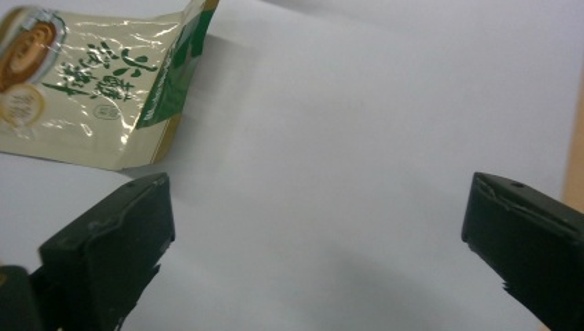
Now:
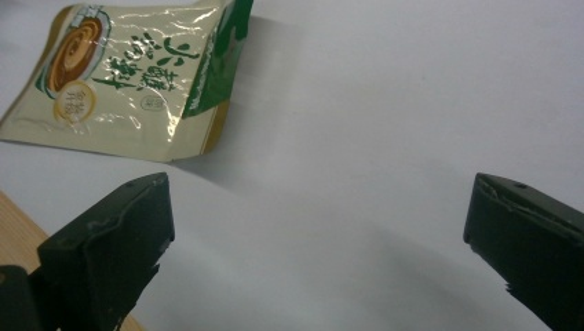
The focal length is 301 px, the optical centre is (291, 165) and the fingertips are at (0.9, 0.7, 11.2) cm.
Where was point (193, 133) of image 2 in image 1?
[145, 142]
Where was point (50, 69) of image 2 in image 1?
out of view
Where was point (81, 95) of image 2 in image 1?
[29, 99]
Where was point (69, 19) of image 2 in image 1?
[20, 21]
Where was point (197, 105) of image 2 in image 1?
[152, 116]
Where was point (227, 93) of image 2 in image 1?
[180, 106]
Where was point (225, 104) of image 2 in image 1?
[177, 116]
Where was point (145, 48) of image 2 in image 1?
[101, 57]
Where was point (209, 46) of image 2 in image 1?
[166, 60]
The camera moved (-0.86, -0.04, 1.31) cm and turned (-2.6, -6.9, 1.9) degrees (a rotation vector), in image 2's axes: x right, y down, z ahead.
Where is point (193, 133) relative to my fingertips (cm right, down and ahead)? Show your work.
Match in image 1: (145, 142)
Lens distortion: small
Without the rotation = (145, 142) rotated by (2.6, 6.9, -1.9) degrees = (186, 134)
Shift in x = 186 - 193 = -7 px, too small to triangulate
Estimated depth ~ 15.7 cm
Right of the camera = (x - centre x) * depth / focal length = (193 - 291) * 15.7 / 301 = -5.1 cm
Down from the camera = (y - centre y) * depth / focal length = (133 - 165) * 15.7 / 301 = -1.7 cm
From the fingertips = (right, down, depth) - fingertips = (-5.1, -1.7, 15.7) - (0.9, 0.7, 11.2) = (-6.0, -2.4, 4.5) cm
Between the fingers? no
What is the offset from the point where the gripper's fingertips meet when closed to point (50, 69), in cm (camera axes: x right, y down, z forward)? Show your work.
Match in image 1: out of view, so can't triangulate
Estimated depth ~ 19.8 cm
Right of the camera ~ -16.1 cm
Down from the camera ~ -6.4 cm
From the fingertips = (right, down, depth) - fingertips = (-16.1, -6.4, 19.8) - (0.9, 0.7, 11.2) = (-17.0, -7.1, 8.6) cm
Between the fingers? no
